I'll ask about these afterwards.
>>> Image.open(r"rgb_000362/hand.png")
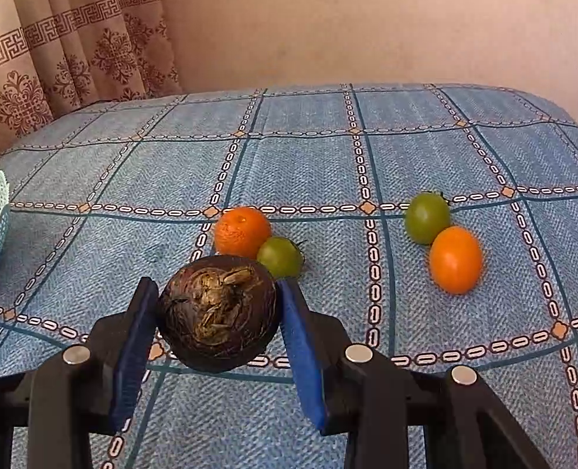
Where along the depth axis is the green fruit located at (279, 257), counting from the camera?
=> 22.3 cm or so.
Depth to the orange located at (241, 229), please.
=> It's 23.3 cm away.
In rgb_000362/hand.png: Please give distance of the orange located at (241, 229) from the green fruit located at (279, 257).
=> About 3.3 cm.
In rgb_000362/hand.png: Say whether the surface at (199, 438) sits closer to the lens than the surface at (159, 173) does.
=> yes
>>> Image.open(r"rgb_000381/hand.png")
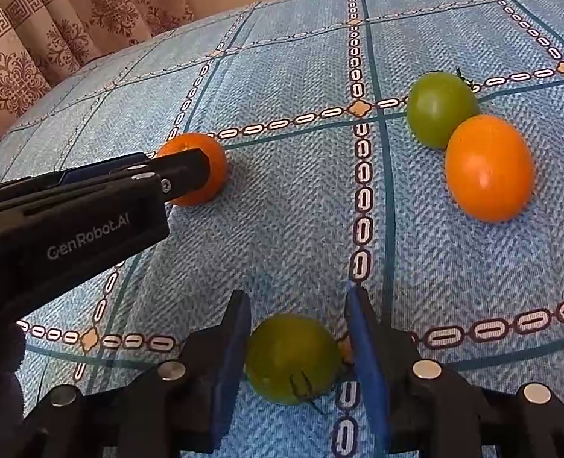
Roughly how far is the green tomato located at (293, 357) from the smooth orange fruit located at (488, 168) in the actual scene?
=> Straight line: 8.9 cm.
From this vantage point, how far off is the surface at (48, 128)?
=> I'd say 34.2 cm.
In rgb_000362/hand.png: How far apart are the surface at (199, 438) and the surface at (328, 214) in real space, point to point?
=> Roughly 18.4 cm in a straight line.
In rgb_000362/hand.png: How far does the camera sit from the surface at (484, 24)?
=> Maybe 86.4 cm.
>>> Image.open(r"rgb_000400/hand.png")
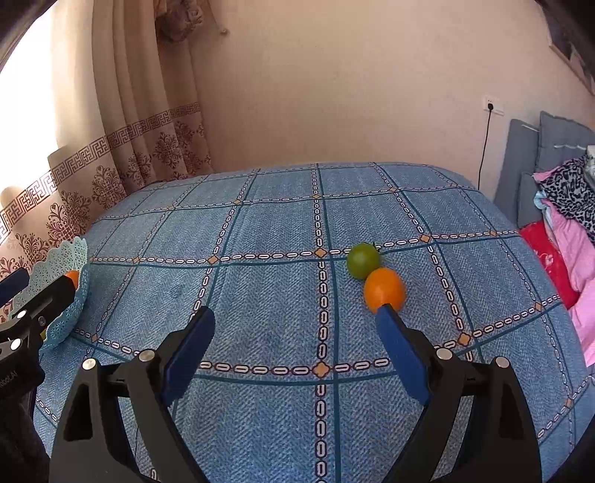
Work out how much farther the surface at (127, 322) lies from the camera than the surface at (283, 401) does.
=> by 5.1 cm
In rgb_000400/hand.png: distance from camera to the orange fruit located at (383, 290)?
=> 17.3 cm or so.
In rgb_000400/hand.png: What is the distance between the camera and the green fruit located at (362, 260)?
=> The green fruit located at (362, 260) sits about 20.4 cm away.
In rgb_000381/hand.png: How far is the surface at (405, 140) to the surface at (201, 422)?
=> Around 15.2 cm.
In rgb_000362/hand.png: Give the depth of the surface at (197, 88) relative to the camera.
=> The camera is 110.1 cm from the surface at (197, 88).
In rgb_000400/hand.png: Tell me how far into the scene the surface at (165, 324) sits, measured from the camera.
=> The surface at (165, 324) sits about 19.5 cm away.
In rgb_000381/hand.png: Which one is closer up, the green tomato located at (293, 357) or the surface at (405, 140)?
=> The green tomato located at (293, 357) is closer.
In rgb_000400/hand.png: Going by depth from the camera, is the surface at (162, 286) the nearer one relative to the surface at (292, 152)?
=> yes
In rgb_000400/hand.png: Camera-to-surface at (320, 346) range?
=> Somewhere near 17.2 cm.
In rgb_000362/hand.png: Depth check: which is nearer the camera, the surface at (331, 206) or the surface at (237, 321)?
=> The surface at (237, 321).
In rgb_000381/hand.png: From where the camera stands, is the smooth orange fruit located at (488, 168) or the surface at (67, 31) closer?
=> The smooth orange fruit located at (488, 168), I think.
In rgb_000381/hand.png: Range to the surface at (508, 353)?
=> It's about 9.9 cm away.
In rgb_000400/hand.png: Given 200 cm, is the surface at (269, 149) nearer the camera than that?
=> yes
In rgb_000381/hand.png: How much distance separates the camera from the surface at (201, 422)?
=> It's about 6.8 cm away.
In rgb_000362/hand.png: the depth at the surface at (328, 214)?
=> The surface at (328, 214) sits about 27.9 cm away.
